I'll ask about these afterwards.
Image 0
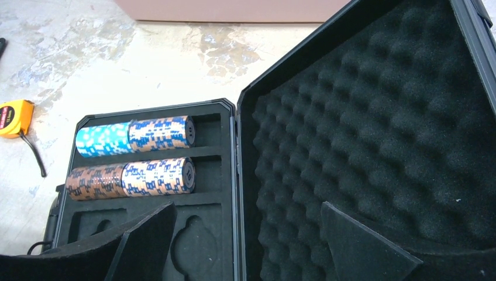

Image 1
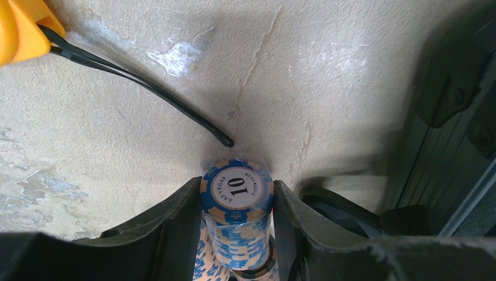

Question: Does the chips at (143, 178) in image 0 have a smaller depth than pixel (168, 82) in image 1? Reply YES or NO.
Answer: NO.

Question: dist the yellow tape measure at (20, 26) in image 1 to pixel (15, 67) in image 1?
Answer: 4.0 cm.

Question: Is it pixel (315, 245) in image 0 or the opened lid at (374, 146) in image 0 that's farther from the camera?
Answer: Pixel (315, 245) in image 0.

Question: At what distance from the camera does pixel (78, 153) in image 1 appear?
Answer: 14.8 cm.

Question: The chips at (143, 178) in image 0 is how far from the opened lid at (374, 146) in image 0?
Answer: 22.2 cm.

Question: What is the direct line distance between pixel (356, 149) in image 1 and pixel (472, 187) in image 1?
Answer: 6.3 cm.

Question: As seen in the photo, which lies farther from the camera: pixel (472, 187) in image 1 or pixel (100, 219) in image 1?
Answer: Pixel (100, 219) in image 1.

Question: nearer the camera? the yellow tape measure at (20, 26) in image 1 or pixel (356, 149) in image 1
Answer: The yellow tape measure at (20, 26) in image 1.

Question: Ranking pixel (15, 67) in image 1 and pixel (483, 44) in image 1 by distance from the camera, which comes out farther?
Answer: Pixel (15, 67) in image 1.

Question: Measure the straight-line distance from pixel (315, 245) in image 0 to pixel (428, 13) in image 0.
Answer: 17.3 cm.

